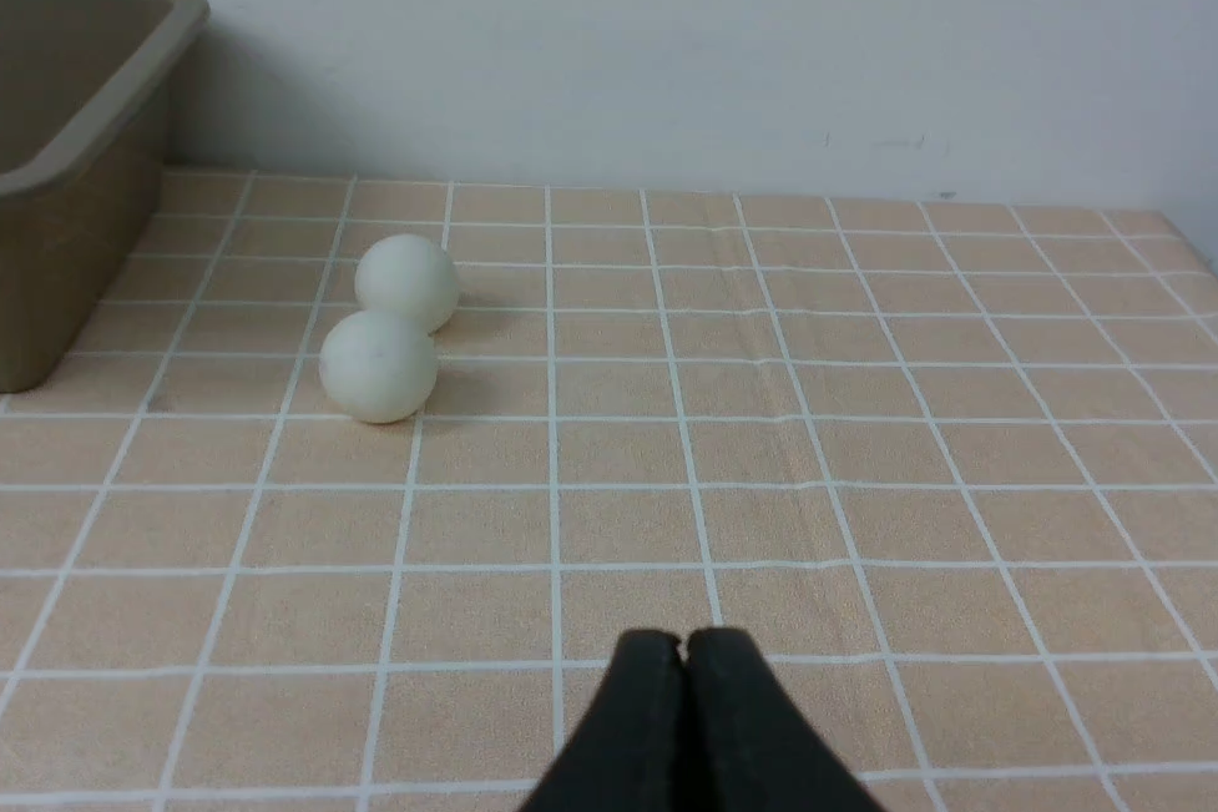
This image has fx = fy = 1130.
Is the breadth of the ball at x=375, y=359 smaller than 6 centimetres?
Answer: yes
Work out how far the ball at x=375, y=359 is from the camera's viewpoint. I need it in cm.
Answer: 38.0
